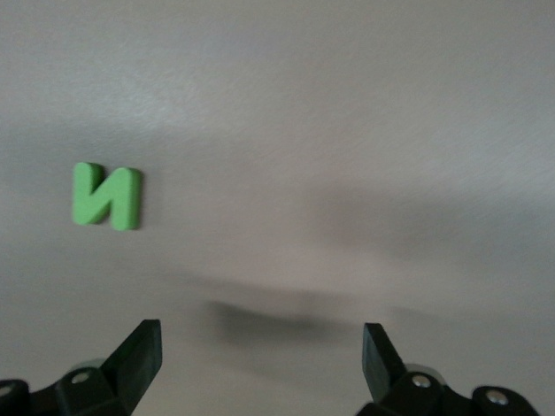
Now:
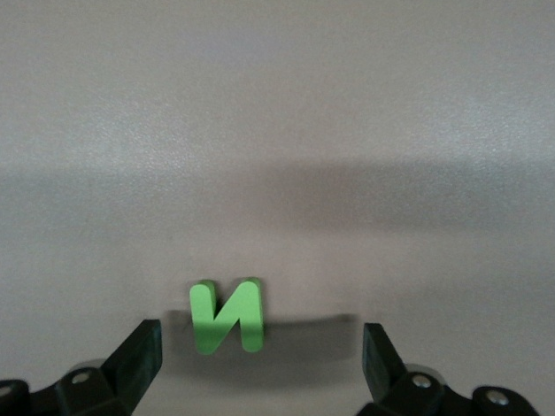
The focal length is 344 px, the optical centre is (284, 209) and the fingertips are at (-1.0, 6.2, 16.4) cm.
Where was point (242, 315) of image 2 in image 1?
[114, 195]
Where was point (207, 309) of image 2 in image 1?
[86, 184]
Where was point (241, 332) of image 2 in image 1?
[110, 210]
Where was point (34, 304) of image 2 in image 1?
out of view
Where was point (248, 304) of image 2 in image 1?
[120, 187]
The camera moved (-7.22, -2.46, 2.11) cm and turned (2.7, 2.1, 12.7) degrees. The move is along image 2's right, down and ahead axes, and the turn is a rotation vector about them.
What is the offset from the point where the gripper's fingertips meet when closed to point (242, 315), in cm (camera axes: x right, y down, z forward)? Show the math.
In image 1: (114, 195)
Lens distortion: small
Corrected for the turn = (114, 195) rotated by (-2.7, -2.1, -12.7) degrees = (101, 251)
Shift in x = 101 − 242 = -141 px
Pixels from centre = 101 − 284 = -183 px
Depth = (focal length × move right − pixels from centre × move ahead) / shift = (344 × (-7.22) − (-183) × 2.11) / (-141) = (-2483.68 − (-386.13)) / (-141) = -2097.55 / (-141) = 14.9 cm
Right of the camera = (x − centre x) × depth / focal length = (242 − 284) × 14.9 / 344 = -1.8 cm
Down from the camera = (y − centre y) × depth / focal length = (315 − 209) × 14.9 / 344 = 4.6 cm
From the fingertips = (right, down, depth) − fingertips = (-1.8, 4.6, 14.9) − (-1.0, 6.2, 16.4) = (-0.8, -1.6, -1.5) cm
Would the fingertips close on that exact spot? maybe
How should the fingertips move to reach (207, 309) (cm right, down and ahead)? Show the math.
In image 1: (86, 184)
Lens distortion: small
Corrected for the turn = (86, 184) rotated by (-2.7, -2.1, -12.7) degrees = (70, 246)
Shift in x = 70 − 207 = -137 px
Pixels from centre = 70 − 284 = -214 px
Depth = (focal length × move right − pixels from centre × move ahead) / shift = (344 × (-7.22) − (-214) × 2.11) / (-137) = (-2483.68 − (-451.54)) / (-137) = -2032.14 / (-137) = 14.8 cm
Right of the camera = (x − centre x) × depth / focal length = (207 − 284) × 14.8 / 344 = -3.3 cm
Down from the camera = (y − centre y) × depth / focal length = (309 − 209) × 14.8 / 344 = 4.3 cm
From the fingertips = (right, down, depth) − fingertips = (-3.3, 4.3, 14.8) − (-1.0, 6.2, 16.4) = (-2.3, -1.9, -1.6) cm
Would the fingertips close on that exact spot? no
